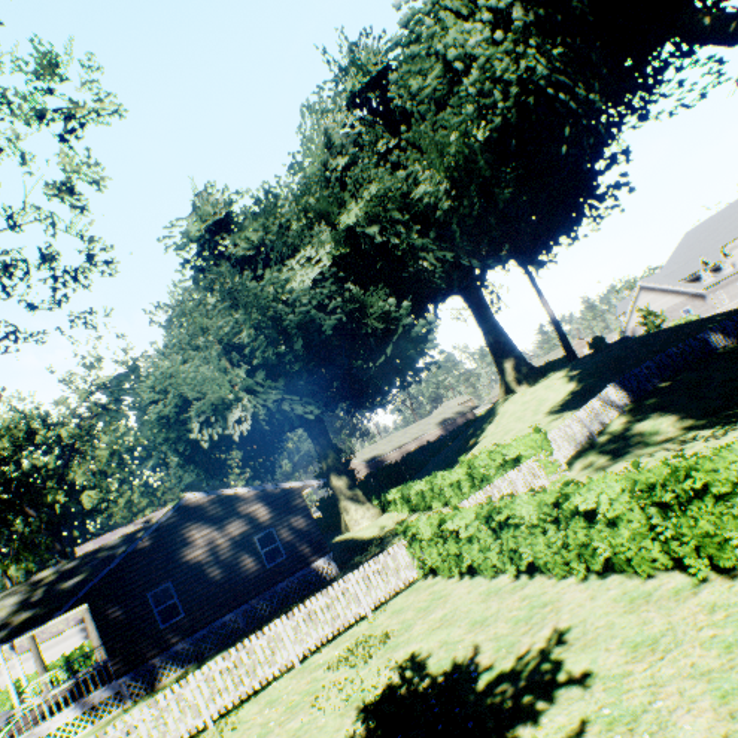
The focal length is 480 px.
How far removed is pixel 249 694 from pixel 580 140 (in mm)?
19487

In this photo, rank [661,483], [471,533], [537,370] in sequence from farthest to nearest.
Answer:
[537,370] > [471,533] > [661,483]

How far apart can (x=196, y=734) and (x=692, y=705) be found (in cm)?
1138

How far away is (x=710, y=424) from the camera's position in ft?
53.7

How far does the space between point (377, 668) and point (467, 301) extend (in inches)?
1336

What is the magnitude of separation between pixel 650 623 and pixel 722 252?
64738 millimetres

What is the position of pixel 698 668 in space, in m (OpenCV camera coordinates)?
(4.02, 3.67, 5.74)

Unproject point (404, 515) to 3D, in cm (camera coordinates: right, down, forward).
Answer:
(237, 987, 3167)

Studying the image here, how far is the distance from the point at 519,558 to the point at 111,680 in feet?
62.3

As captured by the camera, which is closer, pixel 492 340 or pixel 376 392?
pixel 376 392

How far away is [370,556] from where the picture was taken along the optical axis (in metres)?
23.3

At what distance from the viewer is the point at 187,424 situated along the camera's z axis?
31599 mm

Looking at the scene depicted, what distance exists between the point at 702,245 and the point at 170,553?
6916cm

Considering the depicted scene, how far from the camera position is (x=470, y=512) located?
12310mm

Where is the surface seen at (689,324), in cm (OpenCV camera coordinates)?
(2447, -333, 3714)

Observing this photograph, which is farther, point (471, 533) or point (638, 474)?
point (471, 533)

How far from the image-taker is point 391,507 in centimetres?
3313

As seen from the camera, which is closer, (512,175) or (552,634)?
(552,634)

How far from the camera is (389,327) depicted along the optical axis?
3014 cm

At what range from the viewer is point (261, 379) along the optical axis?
31963mm

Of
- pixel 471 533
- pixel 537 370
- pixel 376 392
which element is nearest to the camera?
pixel 471 533

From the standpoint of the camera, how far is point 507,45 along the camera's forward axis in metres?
14.7

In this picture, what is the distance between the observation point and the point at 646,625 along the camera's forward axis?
23.3 feet
